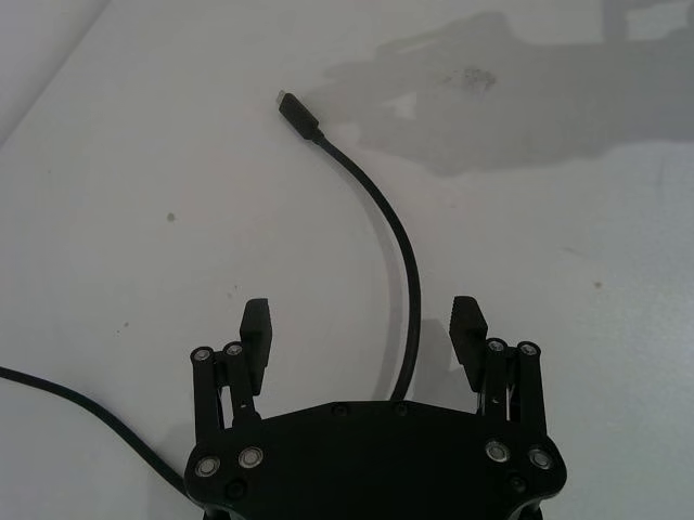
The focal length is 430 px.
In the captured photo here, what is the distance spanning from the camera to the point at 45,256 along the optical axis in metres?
0.272

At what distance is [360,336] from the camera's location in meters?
0.206

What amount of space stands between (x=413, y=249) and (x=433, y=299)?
2.8cm

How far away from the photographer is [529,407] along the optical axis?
12.6 centimetres

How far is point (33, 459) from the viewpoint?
217mm

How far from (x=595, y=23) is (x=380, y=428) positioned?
26.9cm

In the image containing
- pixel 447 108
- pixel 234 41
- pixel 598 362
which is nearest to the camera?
pixel 598 362

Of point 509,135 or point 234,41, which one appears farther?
point 234,41

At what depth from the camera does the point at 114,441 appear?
21.2 centimetres

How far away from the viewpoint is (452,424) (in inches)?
4.30

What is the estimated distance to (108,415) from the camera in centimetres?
21.6

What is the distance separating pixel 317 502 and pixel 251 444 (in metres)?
0.023

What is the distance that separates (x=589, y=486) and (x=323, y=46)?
284mm

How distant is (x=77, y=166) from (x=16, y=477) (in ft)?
0.644

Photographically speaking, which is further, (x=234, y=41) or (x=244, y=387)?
(x=234, y=41)

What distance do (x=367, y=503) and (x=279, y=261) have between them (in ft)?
0.504

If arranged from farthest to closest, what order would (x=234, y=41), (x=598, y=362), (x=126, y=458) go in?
1. (x=234, y=41)
2. (x=126, y=458)
3. (x=598, y=362)

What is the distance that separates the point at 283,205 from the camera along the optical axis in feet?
0.800

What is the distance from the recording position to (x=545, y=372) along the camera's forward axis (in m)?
0.180

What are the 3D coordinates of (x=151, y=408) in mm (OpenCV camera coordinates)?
(-98, 74, 214)

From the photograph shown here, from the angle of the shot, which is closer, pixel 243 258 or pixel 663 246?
pixel 663 246

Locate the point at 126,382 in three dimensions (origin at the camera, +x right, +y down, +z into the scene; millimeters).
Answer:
(-115, 64, 222)

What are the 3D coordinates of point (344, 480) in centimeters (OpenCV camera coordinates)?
(0.0, 5.0, 9.7)
